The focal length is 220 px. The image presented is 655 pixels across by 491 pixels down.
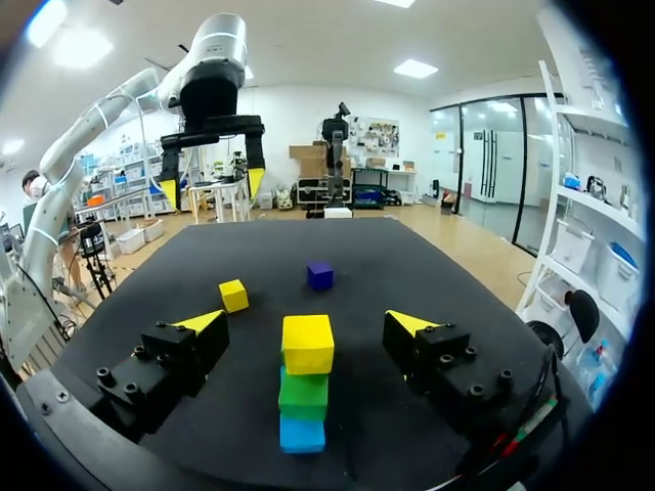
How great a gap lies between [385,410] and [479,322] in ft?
0.617

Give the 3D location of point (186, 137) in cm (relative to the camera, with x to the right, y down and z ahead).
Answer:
(-15.6, -12.4, 21.3)

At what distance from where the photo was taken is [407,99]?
3816mm

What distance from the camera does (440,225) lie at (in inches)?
118.81

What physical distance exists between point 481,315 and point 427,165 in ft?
16.728

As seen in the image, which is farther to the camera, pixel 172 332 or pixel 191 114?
pixel 191 114

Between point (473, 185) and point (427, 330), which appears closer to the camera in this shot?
point (427, 330)

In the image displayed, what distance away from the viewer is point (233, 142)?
147.62 inches

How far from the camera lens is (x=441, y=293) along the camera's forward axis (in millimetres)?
293

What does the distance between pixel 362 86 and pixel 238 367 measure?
492.9 cm

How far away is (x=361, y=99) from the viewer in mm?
3788

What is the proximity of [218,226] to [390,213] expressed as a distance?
345.0cm

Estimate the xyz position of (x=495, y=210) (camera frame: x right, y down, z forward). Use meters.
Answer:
(3.112, -0.468, 2.679)

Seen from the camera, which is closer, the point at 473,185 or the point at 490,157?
the point at 490,157

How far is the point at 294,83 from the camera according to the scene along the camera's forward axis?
3569 millimetres

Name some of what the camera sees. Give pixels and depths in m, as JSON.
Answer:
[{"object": "stacked yellow cube", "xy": [307, 343], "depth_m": 0.117}]

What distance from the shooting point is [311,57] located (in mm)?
2510

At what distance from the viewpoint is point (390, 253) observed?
43.5cm
